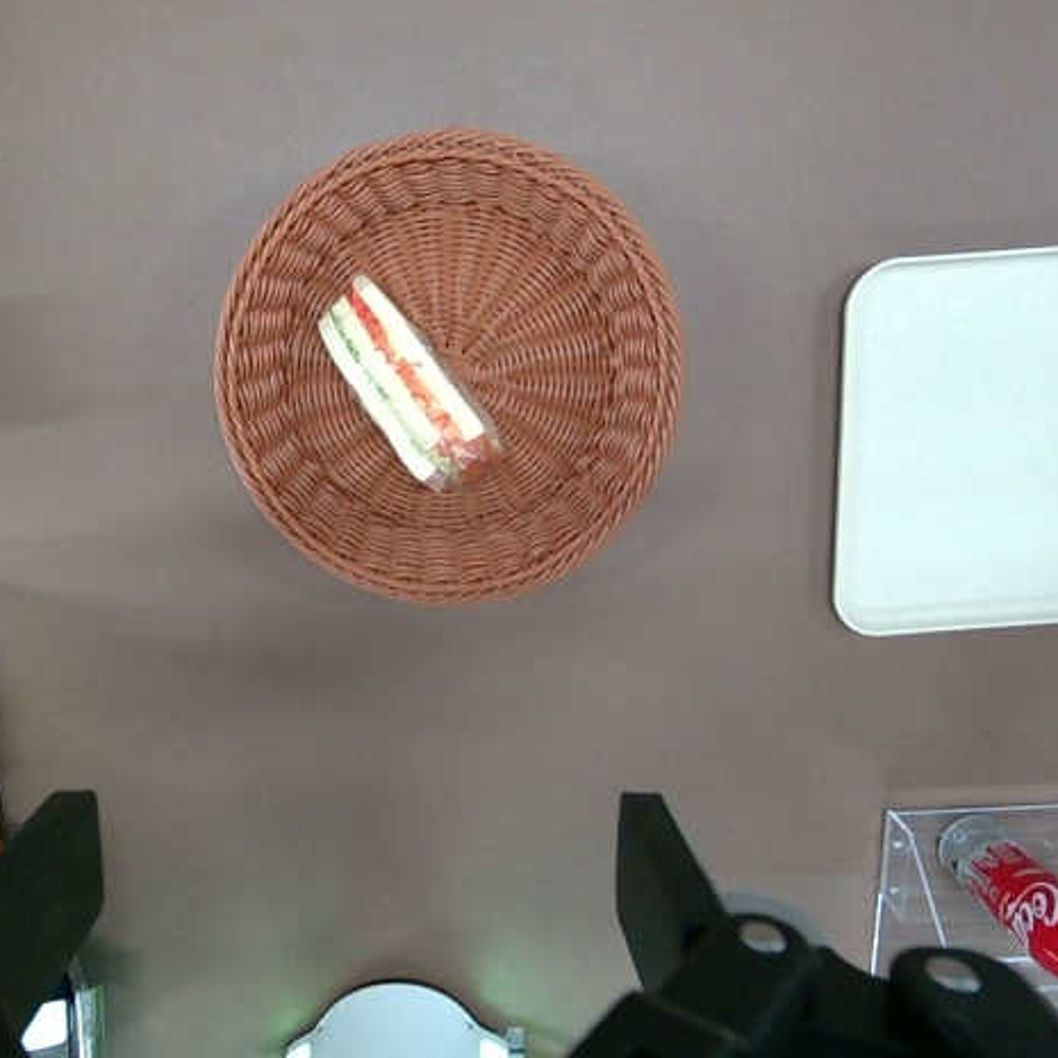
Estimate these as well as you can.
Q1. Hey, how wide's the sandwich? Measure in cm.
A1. ~5.0 centimetres

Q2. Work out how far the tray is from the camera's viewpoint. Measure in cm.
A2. ~61.1 centimetres

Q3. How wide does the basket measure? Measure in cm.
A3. ~29.2 centimetres

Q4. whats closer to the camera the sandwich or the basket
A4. the sandwich

